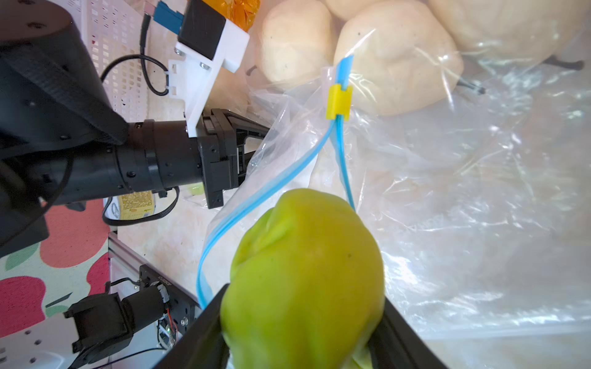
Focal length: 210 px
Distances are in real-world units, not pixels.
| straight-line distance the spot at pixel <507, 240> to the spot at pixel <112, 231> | 828 mm |
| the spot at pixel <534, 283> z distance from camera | 151 mm |
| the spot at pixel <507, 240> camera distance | 157 mm |
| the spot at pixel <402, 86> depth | 140 mm |
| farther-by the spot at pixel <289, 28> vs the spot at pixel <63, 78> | 70 mm |
